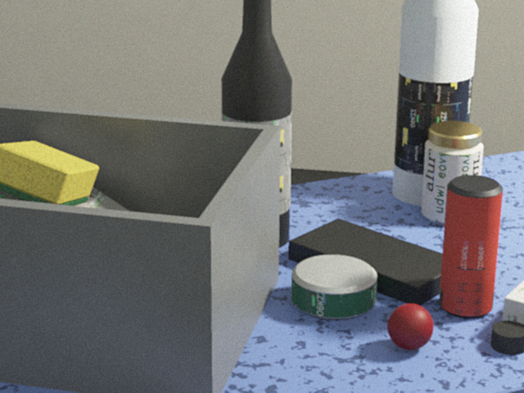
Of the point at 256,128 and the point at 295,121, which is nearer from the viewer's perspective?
the point at 256,128

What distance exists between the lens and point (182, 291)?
3.263ft

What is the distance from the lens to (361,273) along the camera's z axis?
1.20 metres

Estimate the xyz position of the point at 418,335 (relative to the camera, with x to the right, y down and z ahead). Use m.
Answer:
(0.143, 0.127, 1.107)

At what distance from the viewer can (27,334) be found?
1.04m

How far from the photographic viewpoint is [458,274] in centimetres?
117.1

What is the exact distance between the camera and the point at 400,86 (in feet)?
4.70

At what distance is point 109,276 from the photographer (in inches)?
39.57

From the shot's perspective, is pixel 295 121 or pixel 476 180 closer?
pixel 476 180

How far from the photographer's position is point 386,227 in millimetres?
1398

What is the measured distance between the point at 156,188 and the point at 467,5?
424 millimetres

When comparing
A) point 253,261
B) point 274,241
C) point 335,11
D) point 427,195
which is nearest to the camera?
point 253,261

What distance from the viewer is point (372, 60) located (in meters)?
3.69

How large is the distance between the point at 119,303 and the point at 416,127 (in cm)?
54.0

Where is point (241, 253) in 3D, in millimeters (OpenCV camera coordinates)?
(-18, 51, 1085)

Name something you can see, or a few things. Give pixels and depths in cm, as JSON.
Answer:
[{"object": "can", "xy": [334, 287], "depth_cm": 117.1}, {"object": "ball", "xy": [410, 327], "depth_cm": 110.6}]

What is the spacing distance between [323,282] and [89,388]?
260mm

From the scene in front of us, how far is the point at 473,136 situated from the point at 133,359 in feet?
1.72
